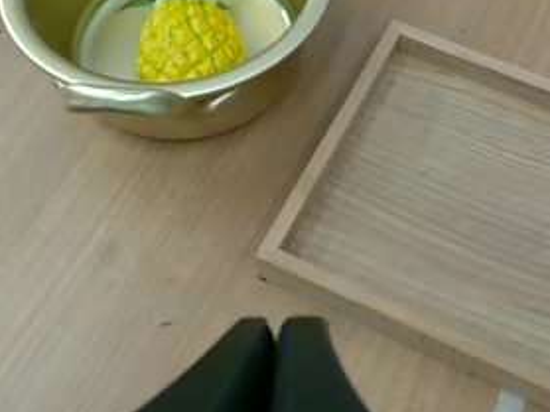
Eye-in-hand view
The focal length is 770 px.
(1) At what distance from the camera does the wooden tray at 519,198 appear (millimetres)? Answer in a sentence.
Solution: From the viewpoint of this photo, the wooden tray at 519,198 is 382 millimetres away.
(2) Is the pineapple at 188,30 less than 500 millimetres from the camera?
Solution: Yes.
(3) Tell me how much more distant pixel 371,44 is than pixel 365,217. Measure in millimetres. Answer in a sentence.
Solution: The depth of pixel 371,44 minus the depth of pixel 365,217 comes out to 60 millimetres.
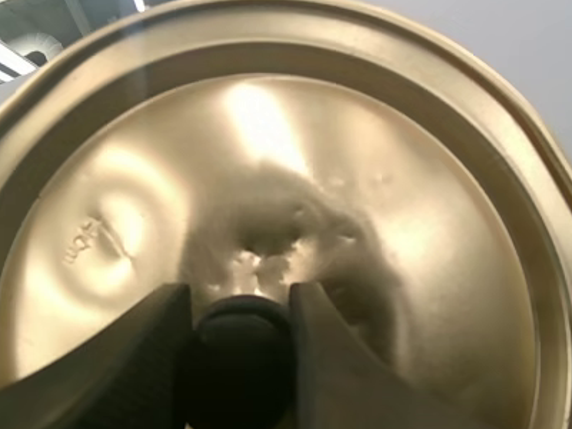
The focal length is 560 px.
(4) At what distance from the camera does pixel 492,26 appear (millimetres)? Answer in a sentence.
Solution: From the viewpoint of this photo, pixel 492,26 is 411 millimetres away.
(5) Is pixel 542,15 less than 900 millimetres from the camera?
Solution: Yes.
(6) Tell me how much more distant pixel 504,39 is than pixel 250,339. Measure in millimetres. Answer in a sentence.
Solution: The depth of pixel 504,39 minus the depth of pixel 250,339 comes out to 290 millimetres.
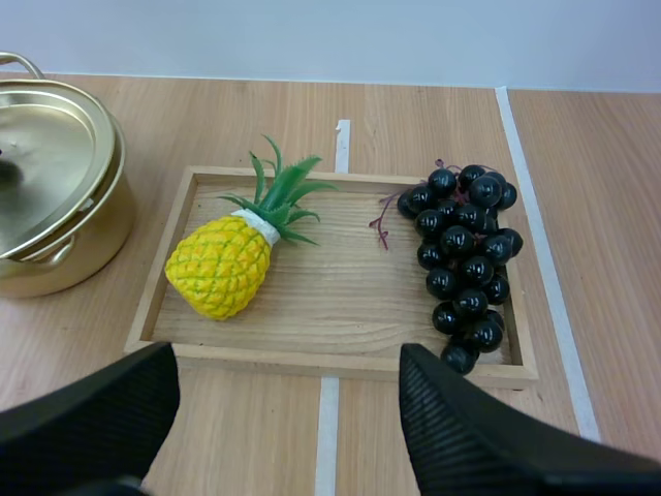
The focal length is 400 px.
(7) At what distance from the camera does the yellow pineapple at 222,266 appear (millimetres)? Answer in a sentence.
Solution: From the viewpoint of this photo, the yellow pineapple at 222,266 is 242 millimetres away.
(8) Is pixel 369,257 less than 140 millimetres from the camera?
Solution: No.
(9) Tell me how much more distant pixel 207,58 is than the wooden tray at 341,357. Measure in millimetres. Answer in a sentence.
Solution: The depth of pixel 207,58 minus the depth of the wooden tray at 341,357 comes out to 159 millimetres.
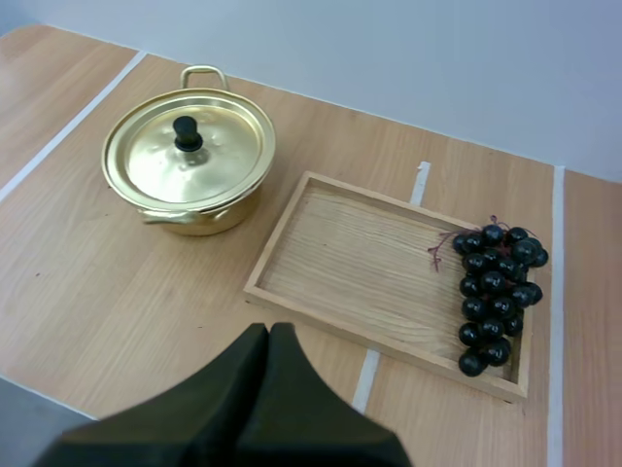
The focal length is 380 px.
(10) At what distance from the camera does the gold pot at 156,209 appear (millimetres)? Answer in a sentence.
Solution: From the viewpoint of this photo, the gold pot at 156,209 is 329 millimetres away.
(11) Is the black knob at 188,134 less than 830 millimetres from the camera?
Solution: Yes.
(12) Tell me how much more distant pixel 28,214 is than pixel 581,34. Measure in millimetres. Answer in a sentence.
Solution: The depth of pixel 28,214 minus the depth of pixel 581,34 comes out to 60 millimetres.
